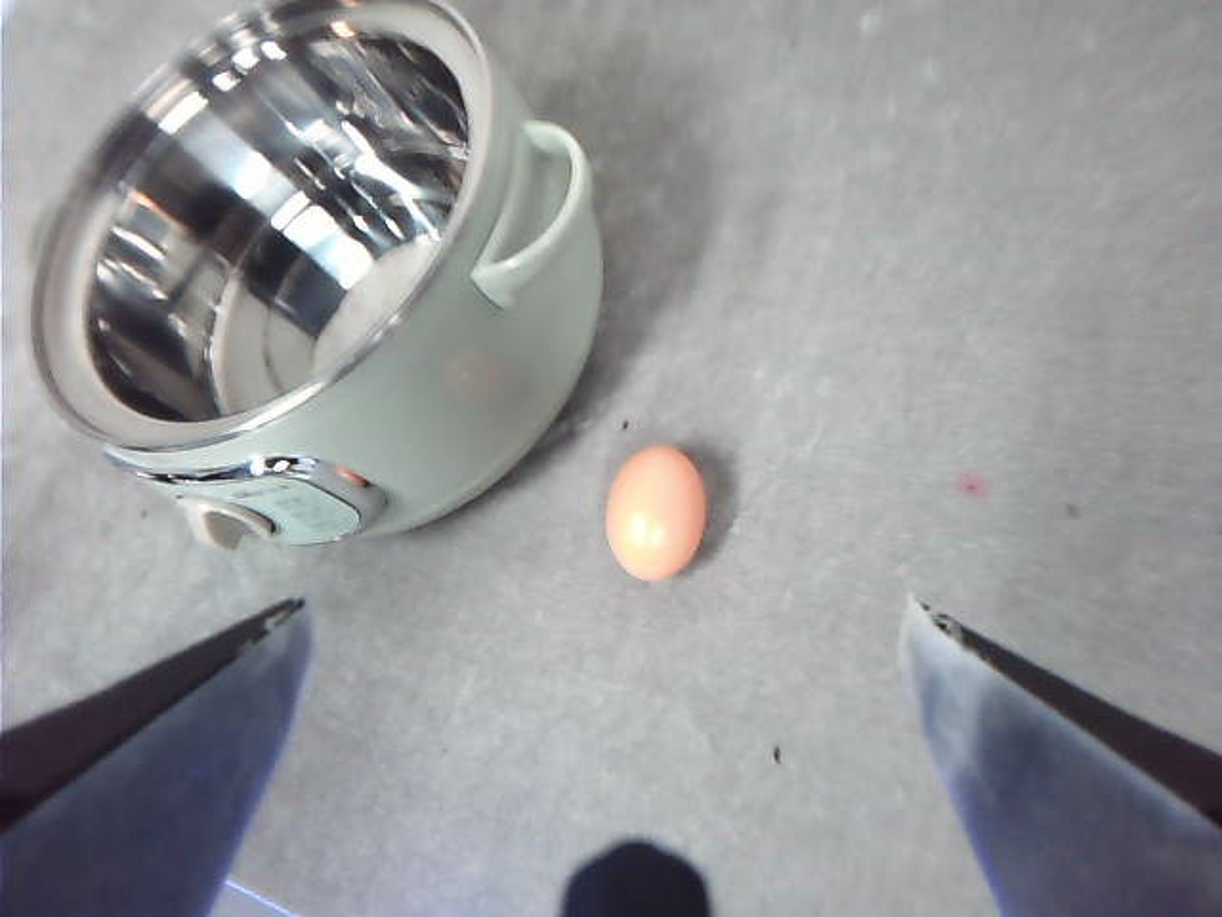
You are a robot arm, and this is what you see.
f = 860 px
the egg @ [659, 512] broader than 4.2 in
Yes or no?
no
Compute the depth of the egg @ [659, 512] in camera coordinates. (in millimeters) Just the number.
357
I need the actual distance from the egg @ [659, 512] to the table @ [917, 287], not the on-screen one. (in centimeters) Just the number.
16.0
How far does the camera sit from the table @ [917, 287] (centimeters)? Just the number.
39.4
